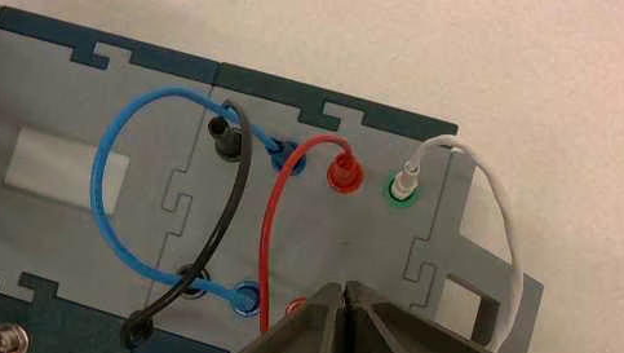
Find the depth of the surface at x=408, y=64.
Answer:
About 12.3 in
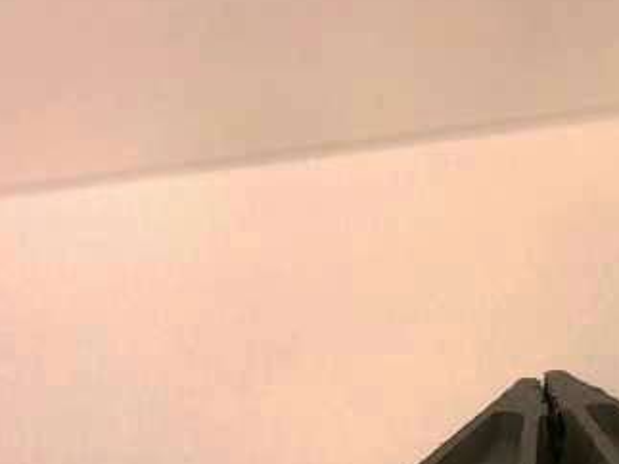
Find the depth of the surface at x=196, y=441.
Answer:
About 19.6 in
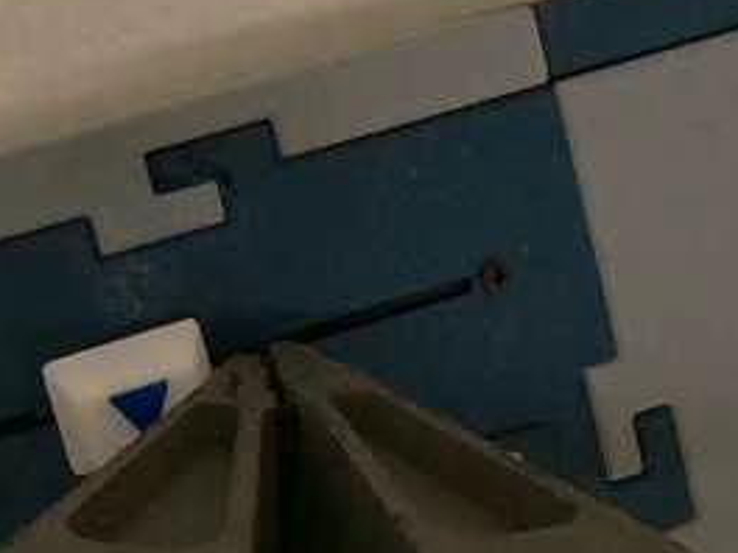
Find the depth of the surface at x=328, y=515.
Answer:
About 4.5 in
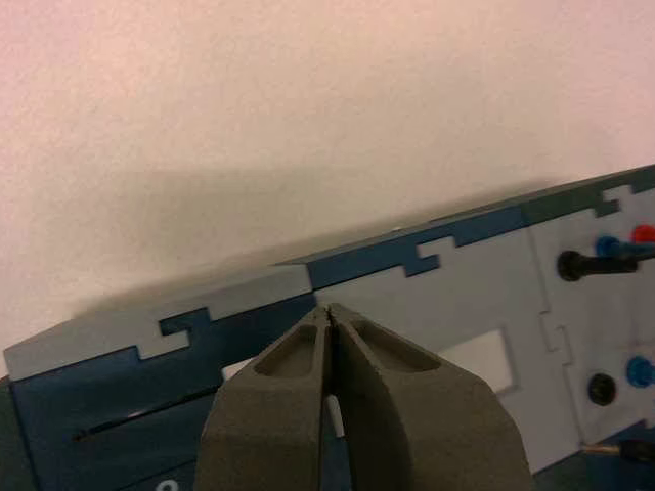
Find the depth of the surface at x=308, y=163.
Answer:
About 10.0 in
